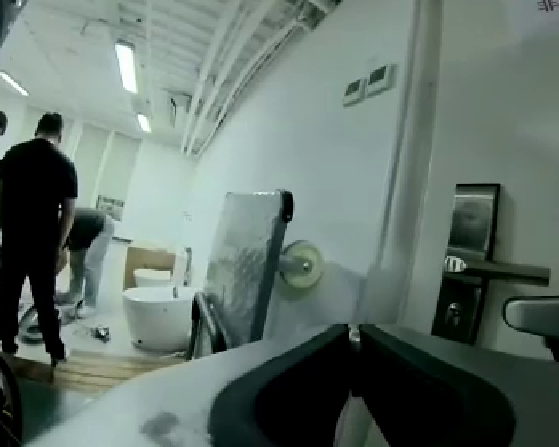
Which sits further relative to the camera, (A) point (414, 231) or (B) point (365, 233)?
(B) point (365, 233)

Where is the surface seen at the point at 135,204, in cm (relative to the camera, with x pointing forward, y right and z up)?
(499.3, -303.4, 36.3)

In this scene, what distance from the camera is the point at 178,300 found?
2.020 m

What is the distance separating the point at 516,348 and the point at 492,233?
163 millimetres

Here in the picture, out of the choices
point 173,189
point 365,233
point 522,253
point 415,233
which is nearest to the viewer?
point 522,253

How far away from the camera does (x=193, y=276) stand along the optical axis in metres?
2.939

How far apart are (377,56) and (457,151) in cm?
49.4

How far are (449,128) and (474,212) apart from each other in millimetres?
167

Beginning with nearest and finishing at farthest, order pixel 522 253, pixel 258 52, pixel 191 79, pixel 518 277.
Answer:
pixel 518 277
pixel 522 253
pixel 258 52
pixel 191 79

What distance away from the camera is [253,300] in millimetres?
544

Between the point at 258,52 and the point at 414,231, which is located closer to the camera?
the point at 414,231

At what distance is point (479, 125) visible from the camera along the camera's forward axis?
0.283 metres

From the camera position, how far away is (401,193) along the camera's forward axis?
1.407 ft

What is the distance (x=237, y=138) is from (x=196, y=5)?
1204 mm

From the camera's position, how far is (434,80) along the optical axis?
0.390 meters

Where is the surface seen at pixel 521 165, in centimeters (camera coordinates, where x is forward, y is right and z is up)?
(22.2, 32.8, 7.9)

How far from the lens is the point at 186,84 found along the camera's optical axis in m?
2.998

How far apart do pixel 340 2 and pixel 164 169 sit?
5.096 metres

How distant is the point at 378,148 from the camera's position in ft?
1.774

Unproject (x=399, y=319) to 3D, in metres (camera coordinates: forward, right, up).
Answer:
(0.380, 0.205, -0.177)

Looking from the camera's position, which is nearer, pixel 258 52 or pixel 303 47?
pixel 303 47

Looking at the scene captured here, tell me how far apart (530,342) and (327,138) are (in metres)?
0.746

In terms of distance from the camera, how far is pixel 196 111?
3.288m
